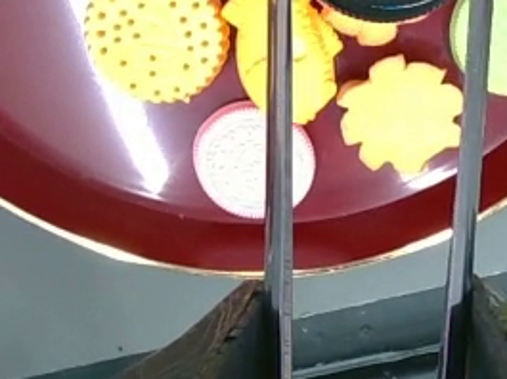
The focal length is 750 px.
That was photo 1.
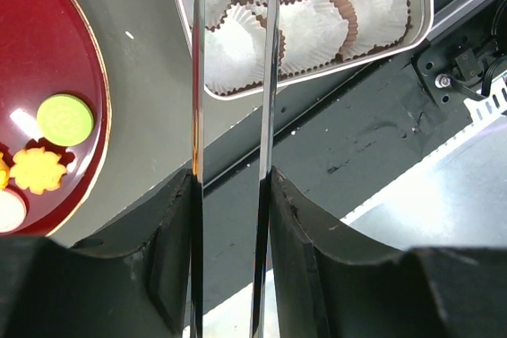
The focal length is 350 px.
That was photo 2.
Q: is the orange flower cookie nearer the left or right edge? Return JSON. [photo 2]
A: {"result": "left"}
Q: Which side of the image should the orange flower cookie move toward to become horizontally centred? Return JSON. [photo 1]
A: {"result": "left"}
